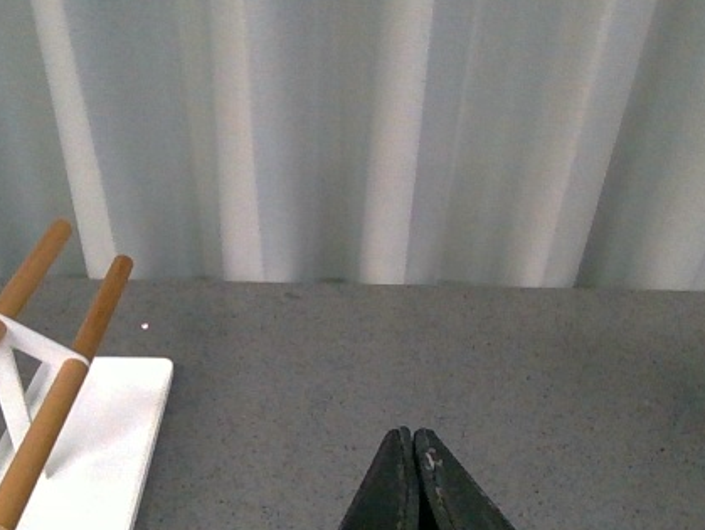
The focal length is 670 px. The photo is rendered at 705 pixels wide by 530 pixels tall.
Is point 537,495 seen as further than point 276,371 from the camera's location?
No

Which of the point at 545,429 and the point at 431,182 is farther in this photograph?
the point at 431,182

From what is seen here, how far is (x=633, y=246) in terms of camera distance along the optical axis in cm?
69.3

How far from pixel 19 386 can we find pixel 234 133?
0.289 meters

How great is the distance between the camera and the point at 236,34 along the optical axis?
55.2 centimetres

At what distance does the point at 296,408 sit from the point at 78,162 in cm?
29.8

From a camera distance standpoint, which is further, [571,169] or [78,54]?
[571,169]

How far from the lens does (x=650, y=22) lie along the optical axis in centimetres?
57.2

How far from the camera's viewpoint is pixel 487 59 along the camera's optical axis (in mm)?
590

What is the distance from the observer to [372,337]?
609mm

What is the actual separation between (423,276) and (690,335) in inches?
10.24

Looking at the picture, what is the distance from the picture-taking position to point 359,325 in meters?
0.625

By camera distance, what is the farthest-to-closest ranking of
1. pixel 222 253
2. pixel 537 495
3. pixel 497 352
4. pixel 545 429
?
pixel 222 253
pixel 497 352
pixel 545 429
pixel 537 495

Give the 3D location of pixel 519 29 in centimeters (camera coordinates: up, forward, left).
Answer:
(19.7, 58.0, -14.0)

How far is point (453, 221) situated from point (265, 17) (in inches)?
10.06

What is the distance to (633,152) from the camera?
639 millimetres

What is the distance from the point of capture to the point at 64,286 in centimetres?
65.9

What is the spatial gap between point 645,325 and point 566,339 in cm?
9.1

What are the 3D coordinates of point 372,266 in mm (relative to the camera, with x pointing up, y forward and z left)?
(-3, 676, -20)

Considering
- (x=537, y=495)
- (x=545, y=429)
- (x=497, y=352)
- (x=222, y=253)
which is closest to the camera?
(x=537, y=495)

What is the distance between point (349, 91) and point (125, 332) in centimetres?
29.2

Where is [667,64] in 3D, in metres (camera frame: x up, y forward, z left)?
(0.173, 0.600, -0.274)

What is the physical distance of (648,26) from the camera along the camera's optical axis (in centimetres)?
57.3
